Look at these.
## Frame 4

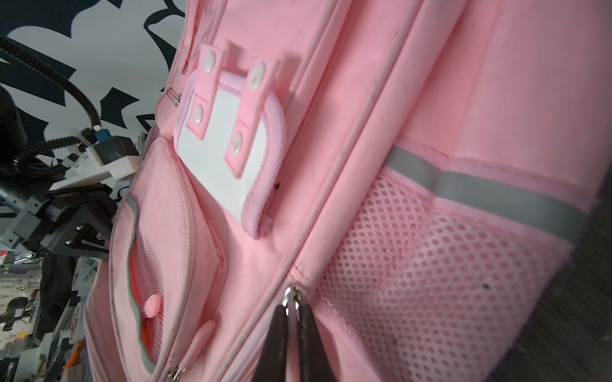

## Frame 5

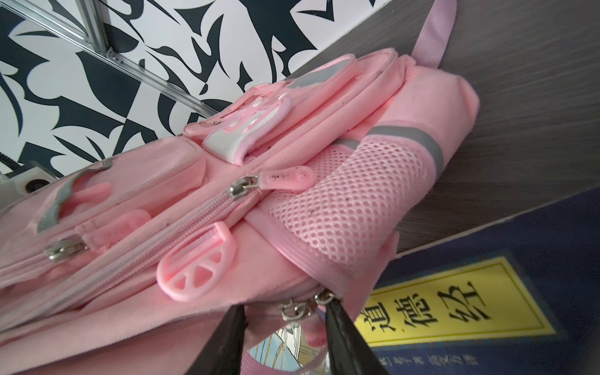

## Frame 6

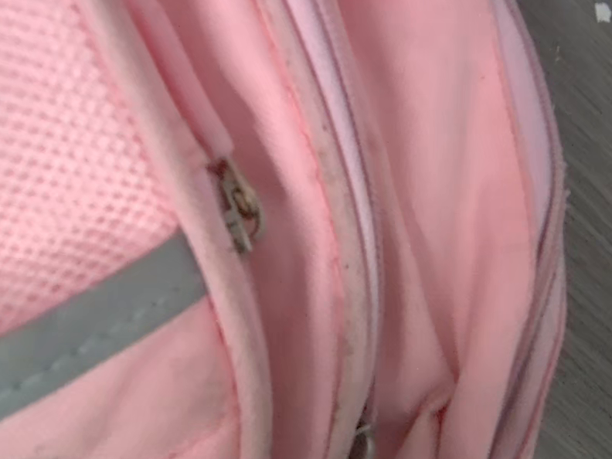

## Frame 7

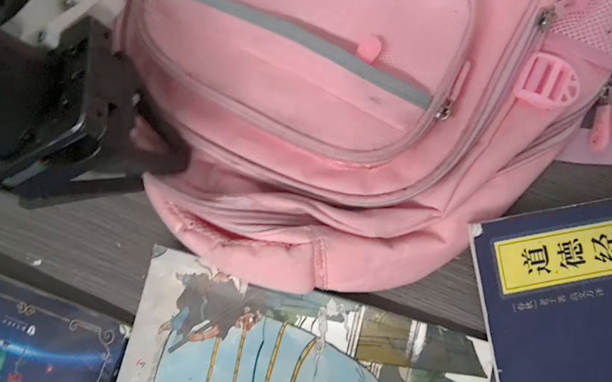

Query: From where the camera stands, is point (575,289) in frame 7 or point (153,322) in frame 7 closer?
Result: point (575,289) in frame 7
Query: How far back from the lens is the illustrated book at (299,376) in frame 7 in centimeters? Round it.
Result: 33
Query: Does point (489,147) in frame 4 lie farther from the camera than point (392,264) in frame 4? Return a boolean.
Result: False
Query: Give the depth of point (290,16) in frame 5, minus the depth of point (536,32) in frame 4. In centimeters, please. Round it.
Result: 33
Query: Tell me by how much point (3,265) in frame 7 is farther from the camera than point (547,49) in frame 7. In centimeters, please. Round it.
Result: 9
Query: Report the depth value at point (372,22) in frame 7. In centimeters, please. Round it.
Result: 30
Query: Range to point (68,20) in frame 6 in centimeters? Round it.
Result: 7
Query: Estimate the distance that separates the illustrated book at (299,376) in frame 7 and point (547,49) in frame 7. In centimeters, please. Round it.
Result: 25
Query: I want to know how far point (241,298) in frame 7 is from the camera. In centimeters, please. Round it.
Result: 35
